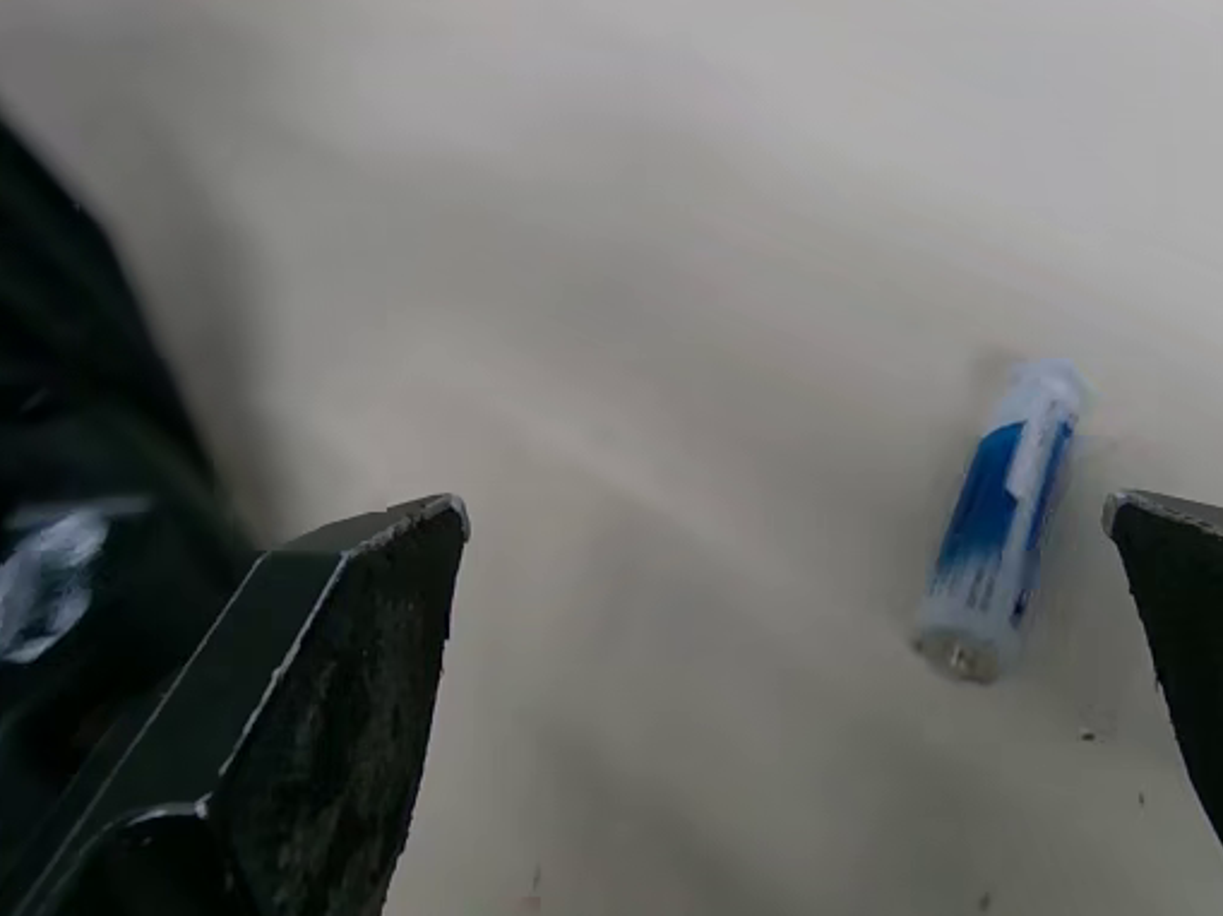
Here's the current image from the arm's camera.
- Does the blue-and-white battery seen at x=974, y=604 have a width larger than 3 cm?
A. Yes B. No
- B
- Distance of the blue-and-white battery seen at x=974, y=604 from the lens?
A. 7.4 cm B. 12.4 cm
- B
